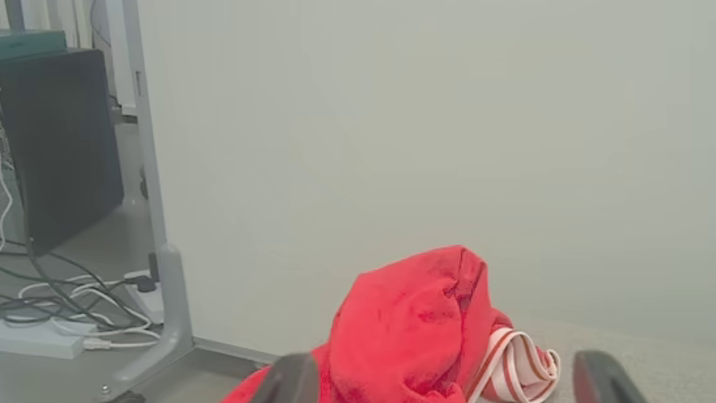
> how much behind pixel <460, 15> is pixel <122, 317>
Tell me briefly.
Around 56.2 centimetres, I think.
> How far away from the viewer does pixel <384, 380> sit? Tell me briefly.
About 31.2 centimetres.
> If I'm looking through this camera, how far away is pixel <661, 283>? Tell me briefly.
Roughly 76.4 centimetres.
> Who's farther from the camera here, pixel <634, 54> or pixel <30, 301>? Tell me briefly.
Pixel <30, 301>, by depth.
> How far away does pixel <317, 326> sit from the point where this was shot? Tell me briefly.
102.3 centimetres from the camera.
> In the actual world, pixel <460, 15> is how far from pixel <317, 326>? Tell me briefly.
Around 50.7 centimetres.
